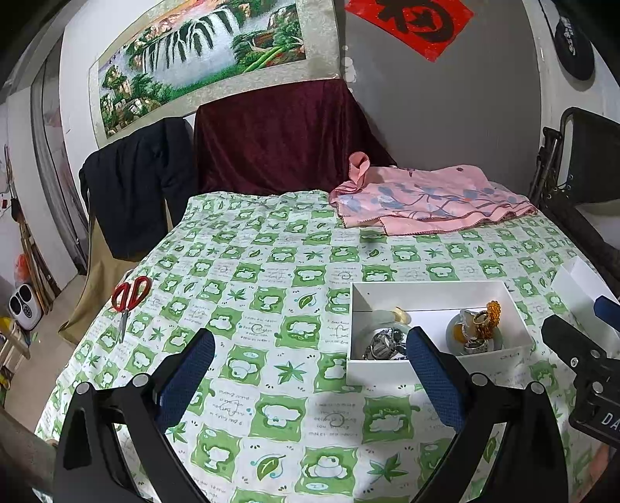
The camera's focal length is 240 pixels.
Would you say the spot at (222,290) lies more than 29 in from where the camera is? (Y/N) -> N
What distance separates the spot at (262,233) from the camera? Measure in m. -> around 0.444 m
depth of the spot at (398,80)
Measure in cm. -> around 54.3 cm
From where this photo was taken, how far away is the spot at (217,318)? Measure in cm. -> around 27.7 cm
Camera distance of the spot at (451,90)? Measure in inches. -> around 20.3 in
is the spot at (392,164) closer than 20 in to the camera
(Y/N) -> N
